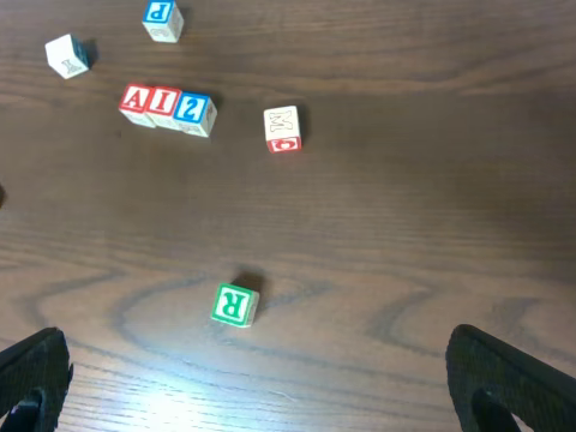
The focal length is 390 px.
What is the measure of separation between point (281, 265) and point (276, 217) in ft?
0.144

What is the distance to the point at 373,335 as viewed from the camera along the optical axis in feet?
1.061

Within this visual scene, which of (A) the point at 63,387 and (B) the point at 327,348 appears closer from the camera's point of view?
(A) the point at 63,387

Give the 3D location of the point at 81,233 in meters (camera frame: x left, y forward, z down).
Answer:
(0.209, 0.374, 0.018)

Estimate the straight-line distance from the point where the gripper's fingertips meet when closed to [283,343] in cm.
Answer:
24.6

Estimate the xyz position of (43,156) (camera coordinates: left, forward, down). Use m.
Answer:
(0.267, 0.400, -0.065)

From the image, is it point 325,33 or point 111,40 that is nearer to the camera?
point 325,33

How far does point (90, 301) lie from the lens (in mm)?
355

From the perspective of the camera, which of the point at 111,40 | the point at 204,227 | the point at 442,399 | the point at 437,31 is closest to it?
the point at 442,399

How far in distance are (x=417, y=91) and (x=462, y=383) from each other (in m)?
0.331

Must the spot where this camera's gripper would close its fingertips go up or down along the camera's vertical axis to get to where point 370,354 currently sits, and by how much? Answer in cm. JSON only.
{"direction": "down", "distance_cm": 7.7}

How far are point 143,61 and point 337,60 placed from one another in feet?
0.691

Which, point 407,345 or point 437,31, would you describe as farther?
point 437,31

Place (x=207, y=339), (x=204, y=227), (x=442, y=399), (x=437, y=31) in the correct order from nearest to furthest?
(x=442, y=399)
(x=207, y=339)
(x=204, y=227)
(x=437, y=31)

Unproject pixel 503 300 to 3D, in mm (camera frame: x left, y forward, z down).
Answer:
(-168, 321, 66)

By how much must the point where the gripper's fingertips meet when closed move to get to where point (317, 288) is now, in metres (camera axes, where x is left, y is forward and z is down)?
(-0.033, 0.243, 0.028)

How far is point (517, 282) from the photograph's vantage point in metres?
0.323

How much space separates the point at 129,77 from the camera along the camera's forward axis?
16.25 inches

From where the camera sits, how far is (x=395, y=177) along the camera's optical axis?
354mm

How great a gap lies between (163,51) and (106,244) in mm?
219

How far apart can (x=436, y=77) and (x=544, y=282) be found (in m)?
0.198

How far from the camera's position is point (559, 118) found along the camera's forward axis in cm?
35.2

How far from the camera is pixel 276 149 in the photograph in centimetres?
36.3

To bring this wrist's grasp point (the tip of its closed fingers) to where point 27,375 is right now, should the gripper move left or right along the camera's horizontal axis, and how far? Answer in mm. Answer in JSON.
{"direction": "left", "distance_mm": 46}

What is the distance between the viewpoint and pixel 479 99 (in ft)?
1.196

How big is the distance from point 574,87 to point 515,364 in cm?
37.5

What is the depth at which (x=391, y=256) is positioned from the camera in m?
0.338
